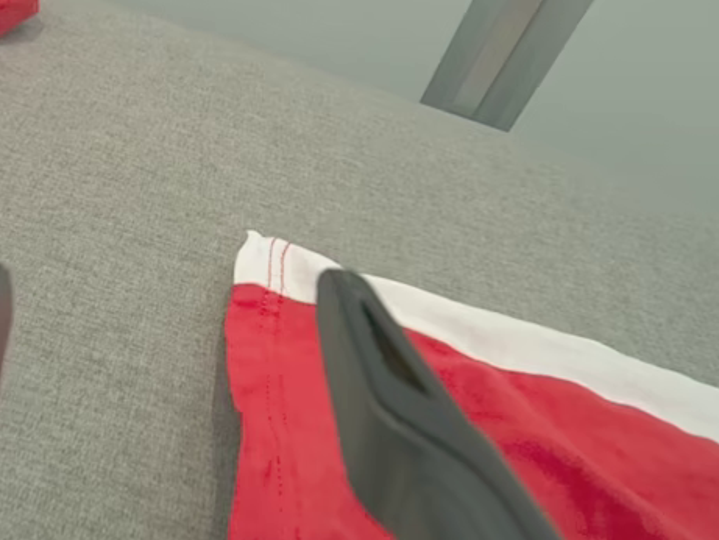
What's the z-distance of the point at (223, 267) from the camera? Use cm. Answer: ~27.9 centimetres
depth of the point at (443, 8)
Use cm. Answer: ~75.4 centimetres
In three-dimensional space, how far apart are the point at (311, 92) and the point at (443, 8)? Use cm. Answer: ~36.6 centimetres
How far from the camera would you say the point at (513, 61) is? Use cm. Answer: ~79.7 centimetres
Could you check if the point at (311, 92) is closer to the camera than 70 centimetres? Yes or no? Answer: Yes
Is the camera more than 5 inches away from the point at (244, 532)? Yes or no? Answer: Yes
